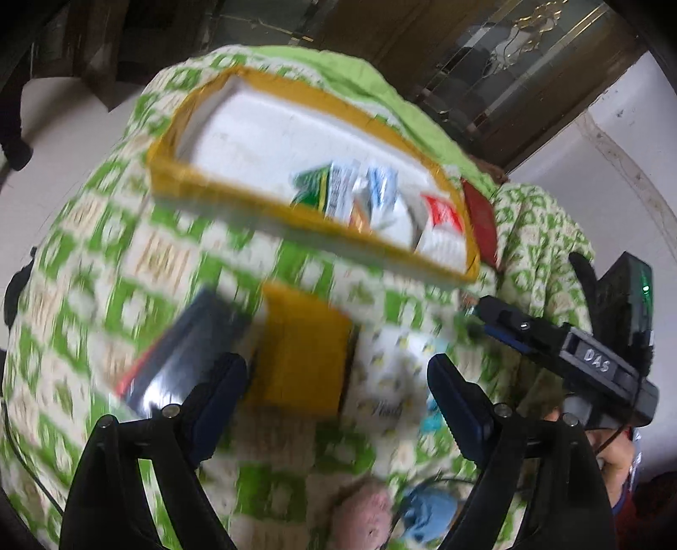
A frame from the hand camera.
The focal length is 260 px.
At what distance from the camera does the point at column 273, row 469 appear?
0.121 m, roughly.
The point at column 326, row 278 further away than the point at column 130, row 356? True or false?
True.
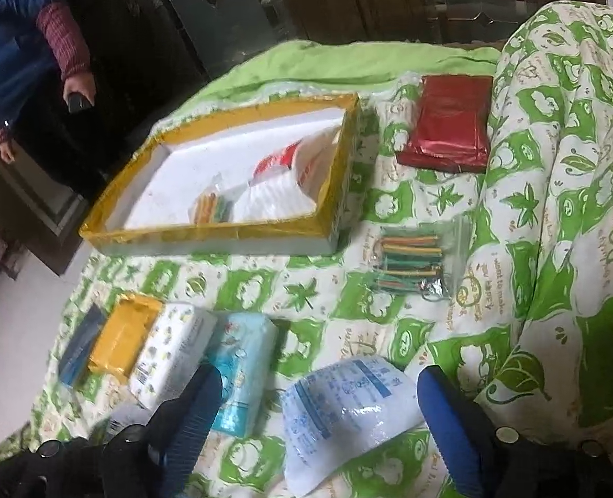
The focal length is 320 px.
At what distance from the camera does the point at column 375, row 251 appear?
0.219 m, roughly.
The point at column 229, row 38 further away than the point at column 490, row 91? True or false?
True.
